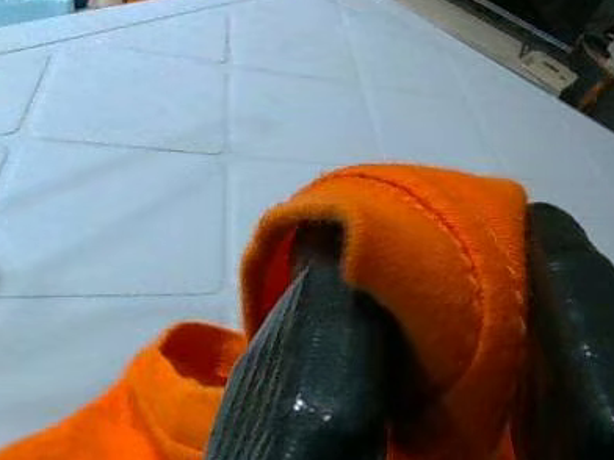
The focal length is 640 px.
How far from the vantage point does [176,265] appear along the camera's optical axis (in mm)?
323

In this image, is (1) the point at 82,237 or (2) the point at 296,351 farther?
(1) the point at 82,237

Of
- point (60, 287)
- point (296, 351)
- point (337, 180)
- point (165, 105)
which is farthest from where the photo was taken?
point (165, 105)

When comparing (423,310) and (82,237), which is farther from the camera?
(82,237)

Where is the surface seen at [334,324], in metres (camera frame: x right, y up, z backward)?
(0.003, -0.009, -0.063)

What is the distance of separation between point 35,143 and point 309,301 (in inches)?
12.90

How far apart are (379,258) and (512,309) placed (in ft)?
0.051

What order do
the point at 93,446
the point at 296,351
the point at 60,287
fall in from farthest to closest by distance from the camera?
1. the point at 60,287
2. the point at 93,446
3. the point at 296,351

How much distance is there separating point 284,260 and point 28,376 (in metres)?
0.205

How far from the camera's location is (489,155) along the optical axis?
1.652 ft

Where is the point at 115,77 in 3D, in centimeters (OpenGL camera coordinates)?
(-12.3, 9.9, -42.1)

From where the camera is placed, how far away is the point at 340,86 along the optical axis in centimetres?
50.6

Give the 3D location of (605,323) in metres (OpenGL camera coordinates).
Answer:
(0.029, -0.009, -0.060)

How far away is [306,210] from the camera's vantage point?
0.079 meters

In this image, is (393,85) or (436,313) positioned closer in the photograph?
(436,313)

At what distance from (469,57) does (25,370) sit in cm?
53.0

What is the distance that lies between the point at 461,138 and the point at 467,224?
18.05 inches

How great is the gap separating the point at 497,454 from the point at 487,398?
12mm

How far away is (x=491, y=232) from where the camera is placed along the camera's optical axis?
71 millimetres

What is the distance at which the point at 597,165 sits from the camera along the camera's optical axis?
561 millimetres

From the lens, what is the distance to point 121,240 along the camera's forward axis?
1.065ft

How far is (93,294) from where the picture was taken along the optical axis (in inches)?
11.71

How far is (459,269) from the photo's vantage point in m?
0.066
